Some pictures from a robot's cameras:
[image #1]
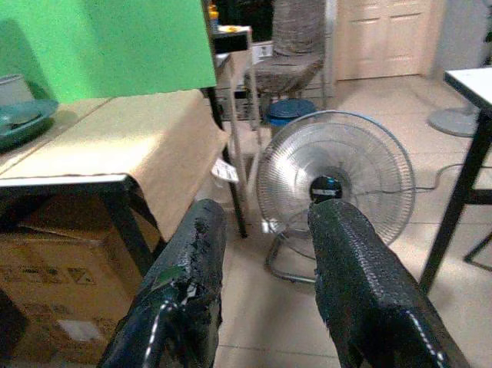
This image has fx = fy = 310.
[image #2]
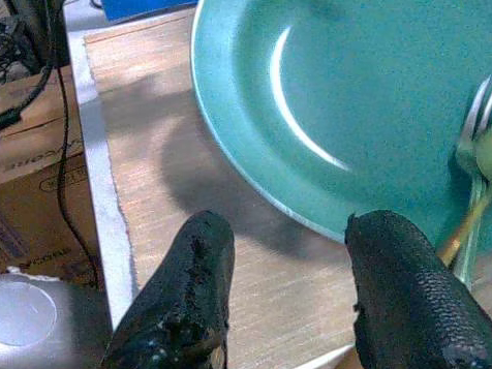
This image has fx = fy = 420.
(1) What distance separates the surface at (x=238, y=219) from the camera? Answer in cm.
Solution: 19.6 cm.
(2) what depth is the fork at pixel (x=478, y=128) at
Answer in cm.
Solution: 19.0 cm.
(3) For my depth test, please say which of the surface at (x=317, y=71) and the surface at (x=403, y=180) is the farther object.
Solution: The surface at (x=317, y=71).
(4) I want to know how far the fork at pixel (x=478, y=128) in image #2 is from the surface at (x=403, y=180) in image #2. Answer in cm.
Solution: 4.3 cm.
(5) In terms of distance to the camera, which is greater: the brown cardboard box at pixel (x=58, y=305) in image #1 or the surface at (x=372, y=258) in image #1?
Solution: The brown cardboard box at pixel (x=58, y=305) in image #1.
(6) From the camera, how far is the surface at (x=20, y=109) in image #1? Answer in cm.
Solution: 61.2 cm.
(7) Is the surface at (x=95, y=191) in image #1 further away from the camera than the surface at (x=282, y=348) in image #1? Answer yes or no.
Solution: No.
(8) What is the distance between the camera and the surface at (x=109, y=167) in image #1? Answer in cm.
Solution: 39.5 cm.
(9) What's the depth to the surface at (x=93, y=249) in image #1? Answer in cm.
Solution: 57.5 cm.
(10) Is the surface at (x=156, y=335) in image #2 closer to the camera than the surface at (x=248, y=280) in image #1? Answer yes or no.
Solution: Yes.
